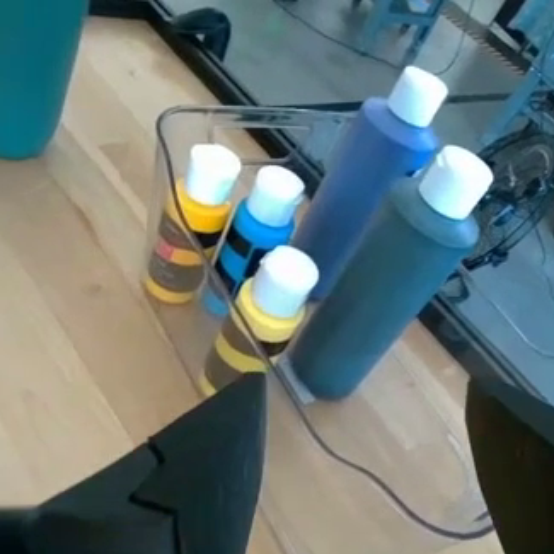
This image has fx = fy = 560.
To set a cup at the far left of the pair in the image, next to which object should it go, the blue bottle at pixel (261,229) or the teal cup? The teal cup.
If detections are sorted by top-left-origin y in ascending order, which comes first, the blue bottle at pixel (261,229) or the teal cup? The teal cup.
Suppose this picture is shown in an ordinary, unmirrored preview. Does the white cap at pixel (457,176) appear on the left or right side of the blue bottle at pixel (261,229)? Right.
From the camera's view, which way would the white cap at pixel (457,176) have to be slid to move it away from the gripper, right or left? Right.
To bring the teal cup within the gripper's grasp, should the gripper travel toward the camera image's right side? No.
